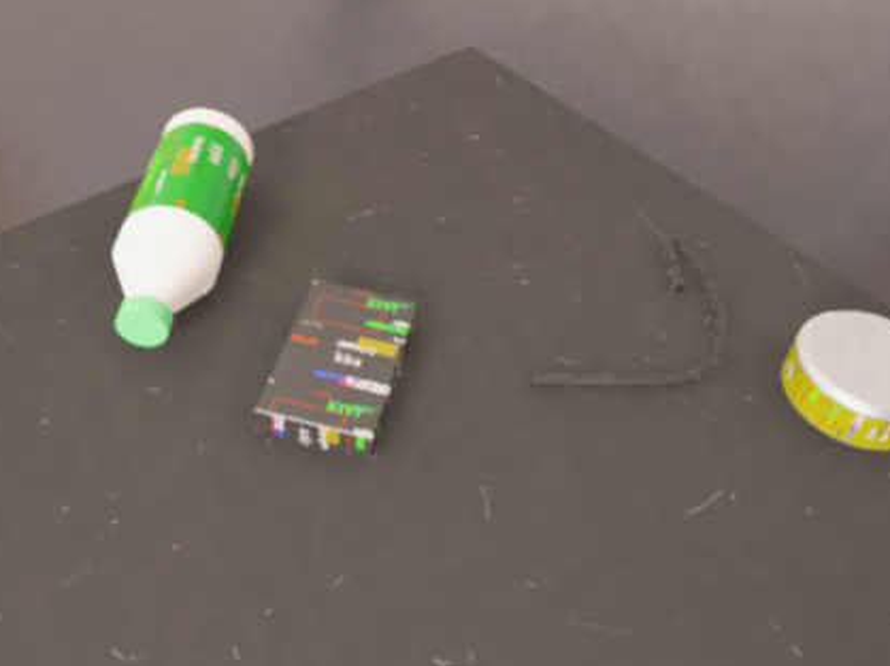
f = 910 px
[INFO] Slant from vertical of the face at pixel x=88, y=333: 90 deg
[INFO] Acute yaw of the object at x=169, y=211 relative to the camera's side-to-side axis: 88 deg
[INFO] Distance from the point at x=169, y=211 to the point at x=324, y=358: 0.132 m
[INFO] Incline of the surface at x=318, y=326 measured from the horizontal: 0 deg
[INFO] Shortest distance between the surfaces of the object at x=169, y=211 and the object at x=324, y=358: 0.058 m
